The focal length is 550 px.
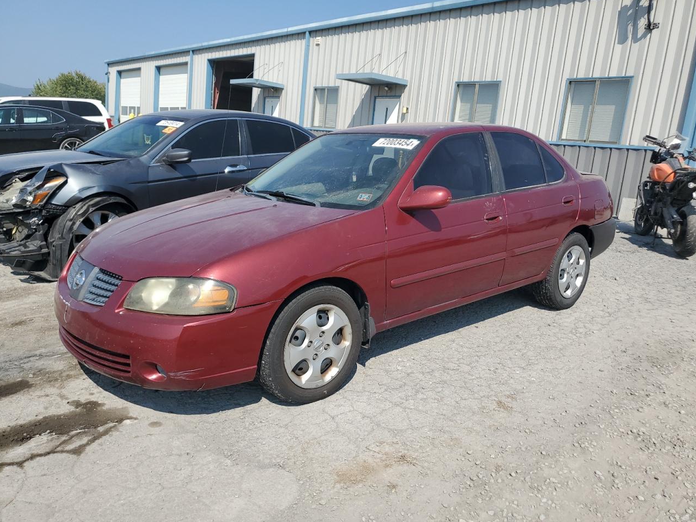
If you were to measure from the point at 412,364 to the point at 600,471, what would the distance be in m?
1.47

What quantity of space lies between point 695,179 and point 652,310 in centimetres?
290

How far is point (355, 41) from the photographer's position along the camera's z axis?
1617 centimetres

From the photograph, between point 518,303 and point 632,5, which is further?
point 632,5

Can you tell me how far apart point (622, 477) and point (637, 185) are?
369 inches

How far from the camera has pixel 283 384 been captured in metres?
3.19

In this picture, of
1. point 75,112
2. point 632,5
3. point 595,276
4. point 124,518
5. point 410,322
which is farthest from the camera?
point 75,112

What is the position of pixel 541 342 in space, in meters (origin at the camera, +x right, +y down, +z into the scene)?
(1.56, 0.66, 4.48)

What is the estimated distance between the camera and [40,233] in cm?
543

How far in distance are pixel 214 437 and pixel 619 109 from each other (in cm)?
1076

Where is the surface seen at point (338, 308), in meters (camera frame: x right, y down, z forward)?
(-0.06, 0.29, 3.36)

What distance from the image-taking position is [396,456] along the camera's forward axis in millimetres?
2882

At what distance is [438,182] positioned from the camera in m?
4.00

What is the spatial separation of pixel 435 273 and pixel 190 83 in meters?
23.3

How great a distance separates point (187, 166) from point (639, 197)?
6.98 metres

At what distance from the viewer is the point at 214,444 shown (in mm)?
2949

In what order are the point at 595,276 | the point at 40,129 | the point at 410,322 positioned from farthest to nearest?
the point at 40,129 → the point at 595,276 → the point at 410,322

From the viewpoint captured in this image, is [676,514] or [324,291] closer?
[676,514]

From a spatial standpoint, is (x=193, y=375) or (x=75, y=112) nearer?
(x=193, y=375)

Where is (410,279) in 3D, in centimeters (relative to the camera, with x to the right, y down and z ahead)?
(42, 12, 376)

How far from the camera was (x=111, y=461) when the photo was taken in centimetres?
276

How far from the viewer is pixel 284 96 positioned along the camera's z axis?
19.3m

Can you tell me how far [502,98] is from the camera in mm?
12588
